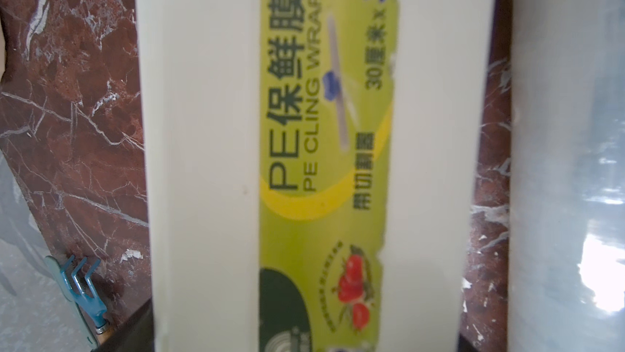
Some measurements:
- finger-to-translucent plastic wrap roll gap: 0.205 m
